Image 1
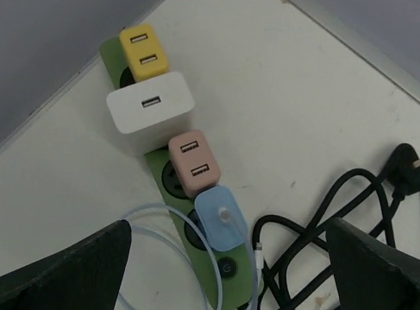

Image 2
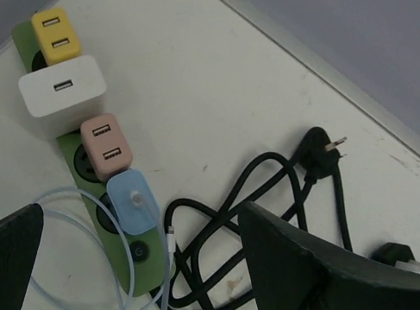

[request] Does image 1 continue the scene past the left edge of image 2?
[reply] Yes
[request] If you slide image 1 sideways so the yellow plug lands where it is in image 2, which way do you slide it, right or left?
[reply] Left
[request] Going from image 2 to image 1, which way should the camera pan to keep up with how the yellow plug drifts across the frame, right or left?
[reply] Right
